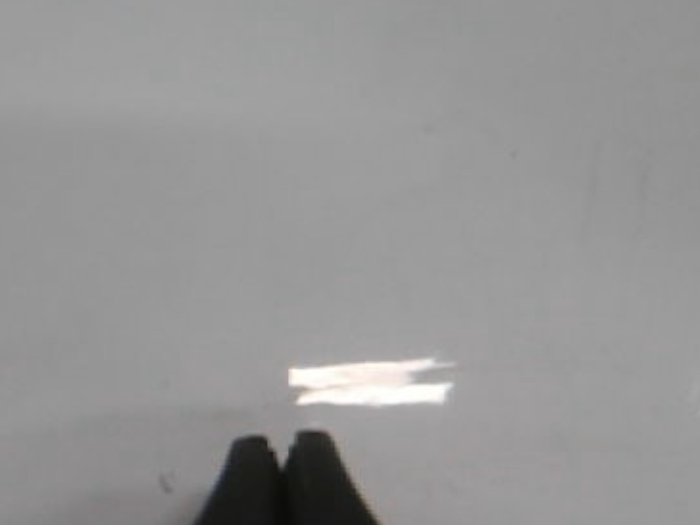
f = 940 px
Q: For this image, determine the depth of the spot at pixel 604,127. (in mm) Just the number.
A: 163
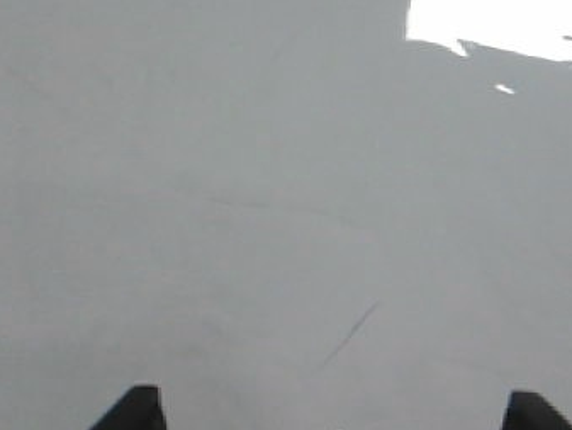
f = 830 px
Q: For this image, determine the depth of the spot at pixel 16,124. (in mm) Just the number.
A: 193
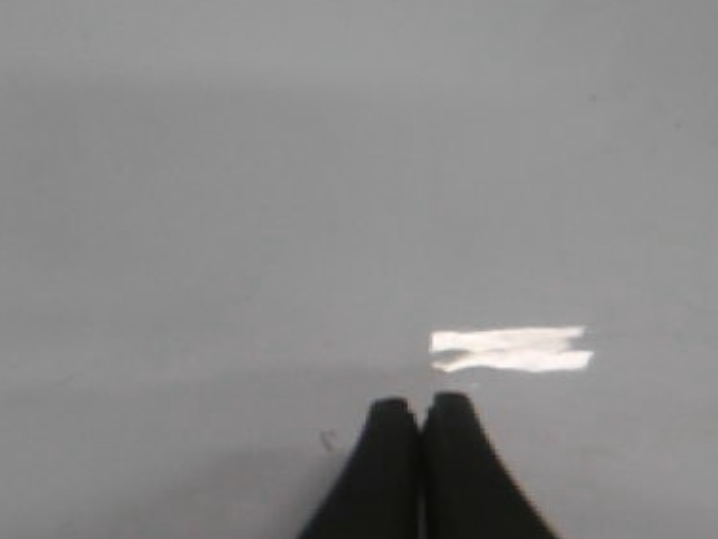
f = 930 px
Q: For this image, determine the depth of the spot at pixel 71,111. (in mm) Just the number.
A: 129
